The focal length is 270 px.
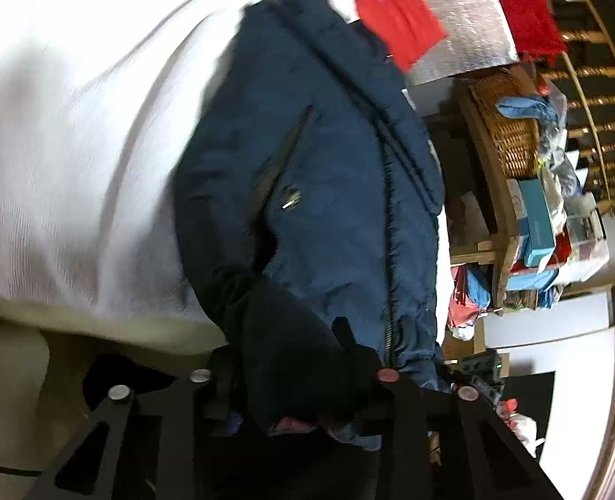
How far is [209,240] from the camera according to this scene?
12.1 cm

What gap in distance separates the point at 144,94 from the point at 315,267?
152 millimetres

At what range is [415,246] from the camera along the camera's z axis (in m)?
0.349

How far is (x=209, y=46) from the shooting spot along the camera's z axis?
0.141 meters

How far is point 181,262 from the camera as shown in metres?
0.125

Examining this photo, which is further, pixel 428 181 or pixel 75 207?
pixel 428 181

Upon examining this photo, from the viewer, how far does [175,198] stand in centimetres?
12.4

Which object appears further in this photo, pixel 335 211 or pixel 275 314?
pixel 335 211

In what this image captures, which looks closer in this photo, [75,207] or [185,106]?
[75,207]

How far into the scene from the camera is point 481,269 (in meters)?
1.351

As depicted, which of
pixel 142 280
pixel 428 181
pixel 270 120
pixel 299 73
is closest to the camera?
pixel 142 280

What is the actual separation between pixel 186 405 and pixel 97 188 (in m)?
0.100

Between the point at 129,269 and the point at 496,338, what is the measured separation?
8.911 feet

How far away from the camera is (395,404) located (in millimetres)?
65

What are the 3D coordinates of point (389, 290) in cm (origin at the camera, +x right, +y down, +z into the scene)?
(8.4, 4.1, 26.8)

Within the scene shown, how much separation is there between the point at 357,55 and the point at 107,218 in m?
0.305

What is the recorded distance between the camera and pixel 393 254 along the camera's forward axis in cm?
28.9

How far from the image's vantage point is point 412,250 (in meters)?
0.336

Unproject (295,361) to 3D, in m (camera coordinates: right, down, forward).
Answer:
(-0.004, 0.038, 0.087)

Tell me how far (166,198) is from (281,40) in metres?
0.174

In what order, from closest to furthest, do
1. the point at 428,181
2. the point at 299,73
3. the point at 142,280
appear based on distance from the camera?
the point at 142,280 → the point at 299,73 → the point at 428,181

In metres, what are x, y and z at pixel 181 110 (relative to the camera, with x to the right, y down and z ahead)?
(-0.069, -0.079, 0.126)

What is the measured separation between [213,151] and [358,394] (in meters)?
0.132
